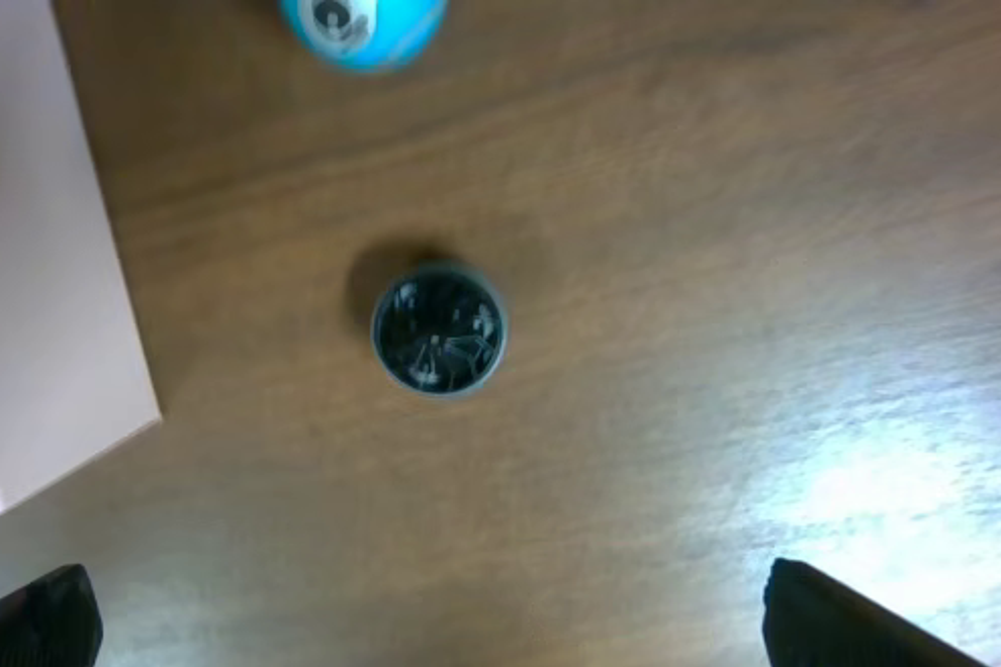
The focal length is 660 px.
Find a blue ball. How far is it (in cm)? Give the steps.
Pixel: (367, 33)
Opposite edges: (298, 35), (431, 35)
Size in the image = 431 − 298 = 133 px
Physical size ≈ 4.5 cm
Depth = focal length × physical size / size in the image = 660 × 4.5 / 133 = 22.3 cm
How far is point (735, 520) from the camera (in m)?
0.282
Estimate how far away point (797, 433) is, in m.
0.270
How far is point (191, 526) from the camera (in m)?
0.313
